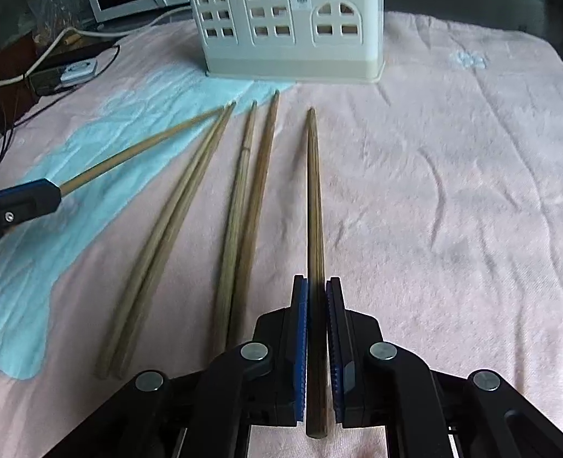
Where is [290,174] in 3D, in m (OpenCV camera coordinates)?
(0.006, -0.036, 0.222)

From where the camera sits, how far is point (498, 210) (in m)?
0.17

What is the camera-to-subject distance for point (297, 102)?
0.912ft

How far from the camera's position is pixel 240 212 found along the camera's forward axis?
0.20 m

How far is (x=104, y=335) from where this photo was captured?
6.69 inches

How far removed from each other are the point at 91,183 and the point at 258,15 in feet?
0.70

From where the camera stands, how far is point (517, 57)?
0.29 m

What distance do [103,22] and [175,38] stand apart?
2.166ft

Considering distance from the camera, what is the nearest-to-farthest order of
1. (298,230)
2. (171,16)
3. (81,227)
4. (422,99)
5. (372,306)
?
(372,306), (298,230), (81,227), (422,99), (171,16)

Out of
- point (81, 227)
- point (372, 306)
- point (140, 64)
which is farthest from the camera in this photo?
point (140, 64)

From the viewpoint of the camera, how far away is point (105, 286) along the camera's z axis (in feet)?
0.63

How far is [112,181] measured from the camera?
0.840 ft

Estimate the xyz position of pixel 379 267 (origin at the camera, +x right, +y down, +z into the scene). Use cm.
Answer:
(5.0, 2.0, 16.8)

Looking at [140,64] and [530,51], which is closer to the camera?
[530,51]

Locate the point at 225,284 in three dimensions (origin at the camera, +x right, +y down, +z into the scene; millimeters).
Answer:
(-30, 29, 176)

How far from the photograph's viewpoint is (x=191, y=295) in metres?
0.18

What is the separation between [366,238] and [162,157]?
17.7cm

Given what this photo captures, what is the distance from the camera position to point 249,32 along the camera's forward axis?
0.928 ft

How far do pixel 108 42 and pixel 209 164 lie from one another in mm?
696

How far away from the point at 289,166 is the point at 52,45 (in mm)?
533

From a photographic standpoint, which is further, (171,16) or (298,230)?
(171,16)

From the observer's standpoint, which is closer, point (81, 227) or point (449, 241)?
point (449, 241)

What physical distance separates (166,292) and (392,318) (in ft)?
0.40
